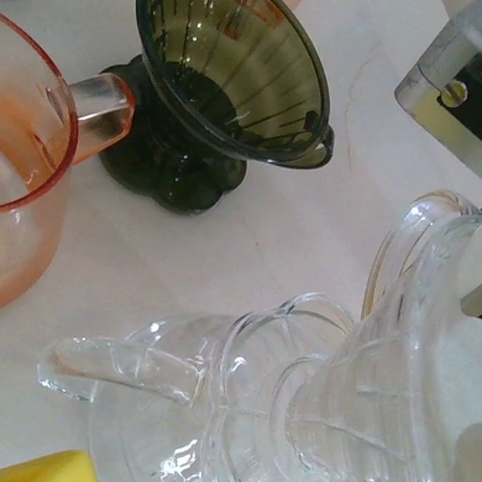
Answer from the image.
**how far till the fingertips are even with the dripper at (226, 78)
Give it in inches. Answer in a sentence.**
In the gripper's forward direction, the gap from the tips to the dripper at (226, 78) measures 9.1 in.

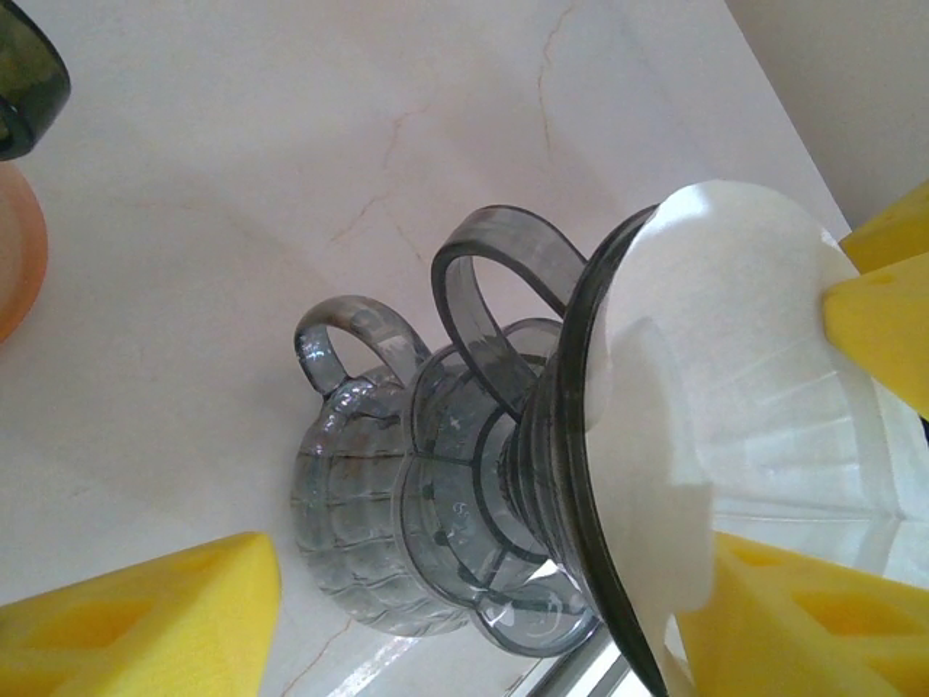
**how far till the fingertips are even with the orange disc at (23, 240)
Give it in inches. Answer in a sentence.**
In the gripper's forward direction, the gap from the tips to the orange disc at (23, 240) measures 4.9 in.

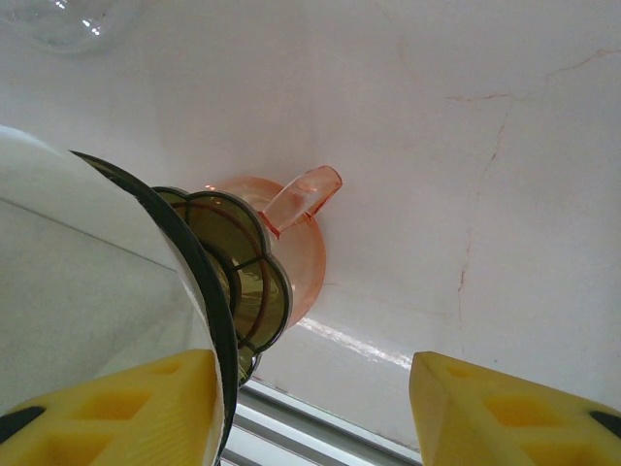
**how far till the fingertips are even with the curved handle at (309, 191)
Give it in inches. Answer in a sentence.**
In the gripper's forward direction, the gap from the tips to the curved handle at (309, 191) measures 4.0 in.

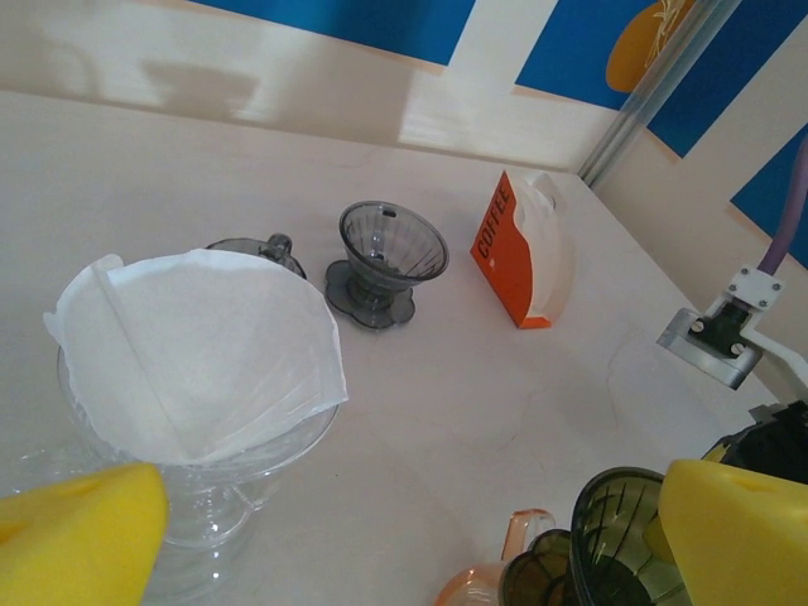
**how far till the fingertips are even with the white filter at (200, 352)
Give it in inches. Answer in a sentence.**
In the gripper's forward direction, the gap from the tips to the white filter at (200, 352) measures 4.9 in.

